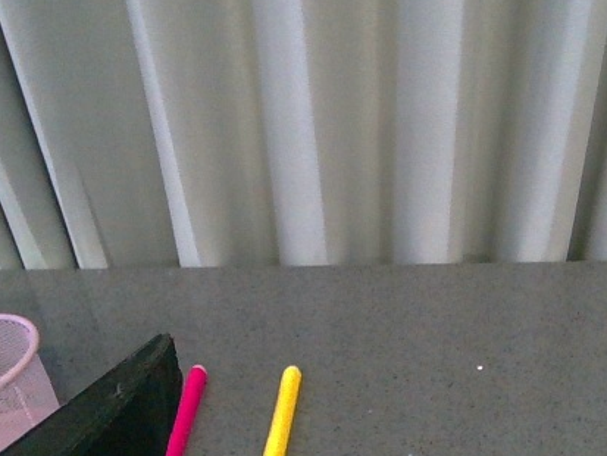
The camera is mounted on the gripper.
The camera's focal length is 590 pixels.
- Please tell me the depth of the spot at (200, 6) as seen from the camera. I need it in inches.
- It's about 22.3 inches away.
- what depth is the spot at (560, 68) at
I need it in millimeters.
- The camera is 528 millimeters from the spot at (560, 68).
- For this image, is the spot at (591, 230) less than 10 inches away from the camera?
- No.
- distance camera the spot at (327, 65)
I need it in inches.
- The spot at (327, 65) sits about 22.2 inches away.
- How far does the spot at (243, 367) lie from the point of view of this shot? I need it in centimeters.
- It's about 53.0 centimeters away.
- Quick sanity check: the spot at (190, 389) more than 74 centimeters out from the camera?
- No.
